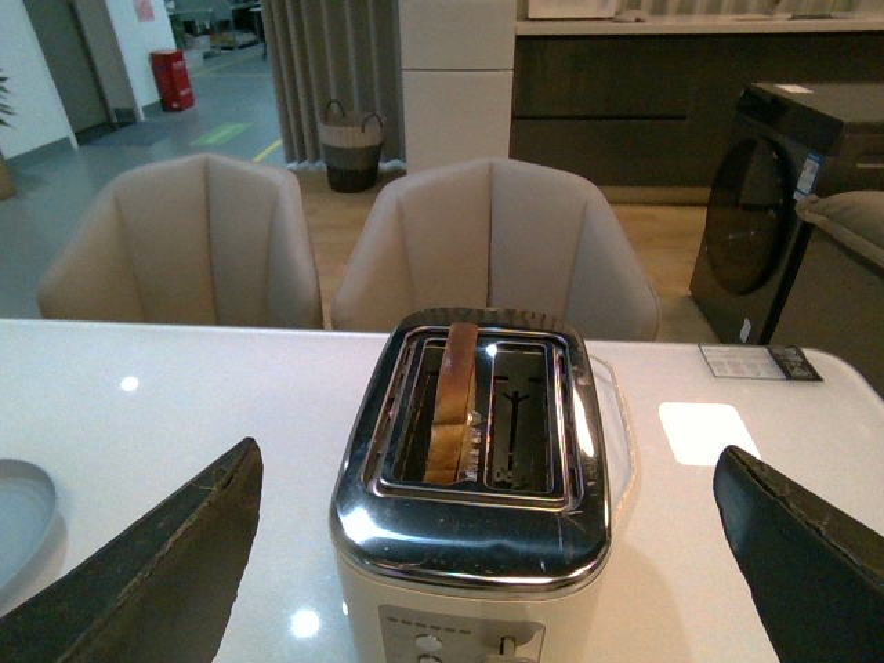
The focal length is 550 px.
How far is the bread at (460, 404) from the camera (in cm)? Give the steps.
True size ≈ 2.4 cm
Opposite edges: (436, 401), (474, 407)
Size in the image = √((474 − 436)² + (407 − 401)²) = 38 px
Depth = focal length × true size ÷ size in the image = 550 × 2.4 ÷ 38 = 34.7 cm
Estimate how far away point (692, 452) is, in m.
0.582
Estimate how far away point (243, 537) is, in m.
0.091
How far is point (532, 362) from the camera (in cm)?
41.9
